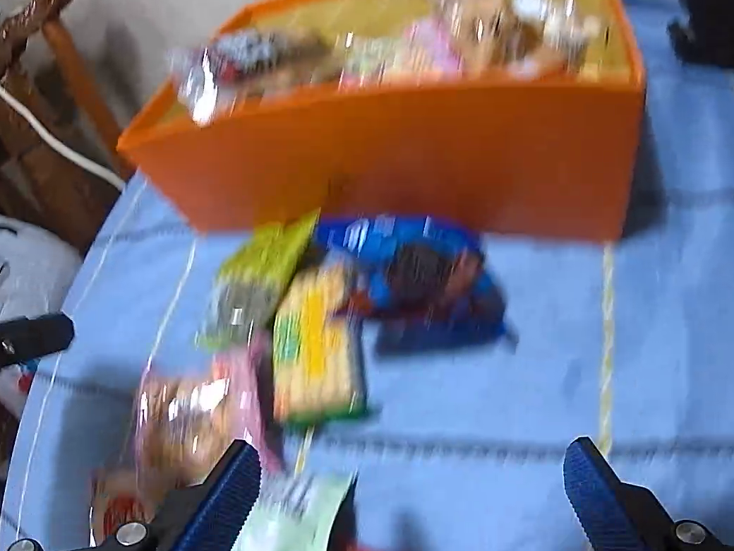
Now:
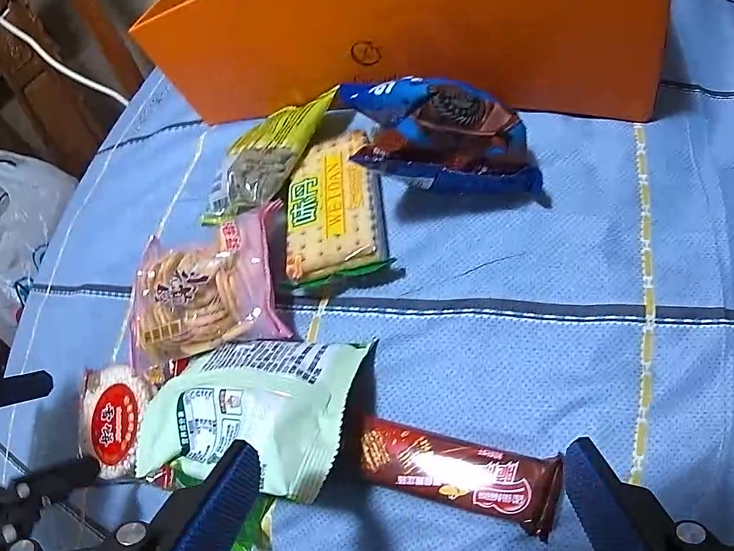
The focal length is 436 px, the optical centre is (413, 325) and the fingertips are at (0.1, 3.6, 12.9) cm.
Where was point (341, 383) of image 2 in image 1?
[325, 518]
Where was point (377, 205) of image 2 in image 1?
[355, 348]
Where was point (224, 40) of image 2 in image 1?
[206, 165]
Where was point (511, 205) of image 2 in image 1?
[481, 342]
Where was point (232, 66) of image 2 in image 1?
[216, 187]
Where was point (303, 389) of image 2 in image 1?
[292, 522]
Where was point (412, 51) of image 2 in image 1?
[387, 179]
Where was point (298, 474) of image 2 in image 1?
out of view
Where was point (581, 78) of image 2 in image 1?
[552, 203]
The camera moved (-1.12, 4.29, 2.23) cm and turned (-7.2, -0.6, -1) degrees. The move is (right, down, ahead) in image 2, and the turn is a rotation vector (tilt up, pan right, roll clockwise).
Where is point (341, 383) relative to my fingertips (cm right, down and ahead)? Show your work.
In image 1: (325, 518)
Lens distortion: too large to triangulate
Depth by eye ≈ 17.1 cm
Right of the camera = (x − centre x) × depth ÷ focal length = (341 − 413) × 17.1 ÷ 436 = -2.8 cm
Down from the camera = (y − centre y) × depth ÷ focal length = (383 − 325) × 17.1 ÷ 436 = 2.3 cm
Offset = (right, down, depth) − fingertips = (-2.8, 2.3, 17.1) − (0.1, 3.6, 12.9) = (-2.9, -1.3, 4.2) cm
Between the fingers? no
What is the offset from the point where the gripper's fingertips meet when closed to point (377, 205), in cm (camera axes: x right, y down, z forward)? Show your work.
In image 1: (355, 348)
Lens distortion: small
Without the rotation = (355, 348) rotated by (7.2, 0.6, 1) degrees = (360, 292)
Disparity in y = 292 − 205 = 87 px
Pixels from centre = 292 − 325 = -33 px
Depth = (focal length × move down − pixels from centre × move ahead) ÷ disparity = (436 × 4.29 − (-33) × 2.23) ÷ 87 = (1870.44 − (-73.59)) ÷ 87 = 1944.03 ÷ 87 = 22.3 cm
Right of the camera ≈ -1.9 cm
Down from the camera ≈ -6.3 cm
Offset = (right, down, depth) − fingertips = (-1.9, -6.3, 22.3) − (0.1, 3.6, 12.9) = (-2.0, -9.9, 9.4) cm
Between the fingers? no
